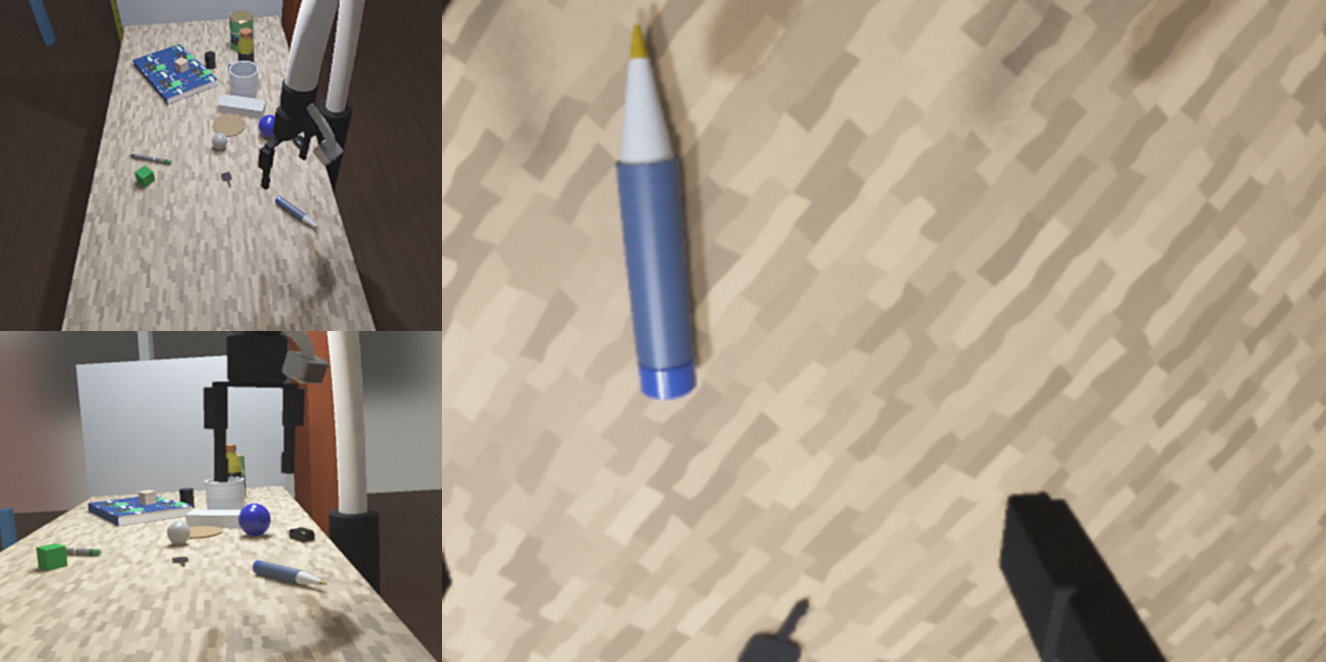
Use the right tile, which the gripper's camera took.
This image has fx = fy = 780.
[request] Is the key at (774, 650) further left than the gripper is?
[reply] No.
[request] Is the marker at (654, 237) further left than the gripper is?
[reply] Yes.
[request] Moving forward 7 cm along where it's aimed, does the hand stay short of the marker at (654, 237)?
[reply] Yes.
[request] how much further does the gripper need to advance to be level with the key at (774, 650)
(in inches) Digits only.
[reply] 5.3
